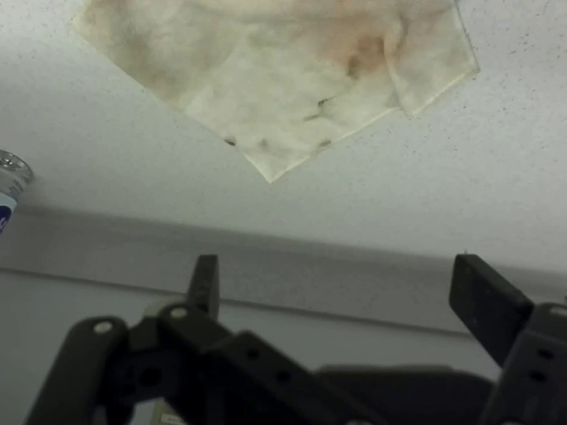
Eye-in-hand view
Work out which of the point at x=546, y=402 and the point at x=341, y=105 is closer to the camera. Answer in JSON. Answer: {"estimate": "point at x=546, y=402"}
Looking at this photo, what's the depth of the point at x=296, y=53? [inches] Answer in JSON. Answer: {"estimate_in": 16.0}
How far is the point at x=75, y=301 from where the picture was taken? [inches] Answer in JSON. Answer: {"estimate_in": 27.4}
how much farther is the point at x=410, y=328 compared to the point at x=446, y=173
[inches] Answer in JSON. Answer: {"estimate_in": 7.3}
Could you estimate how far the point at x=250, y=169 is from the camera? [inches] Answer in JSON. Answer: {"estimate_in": 22.1}
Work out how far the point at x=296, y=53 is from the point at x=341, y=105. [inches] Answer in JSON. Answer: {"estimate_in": 3.1}
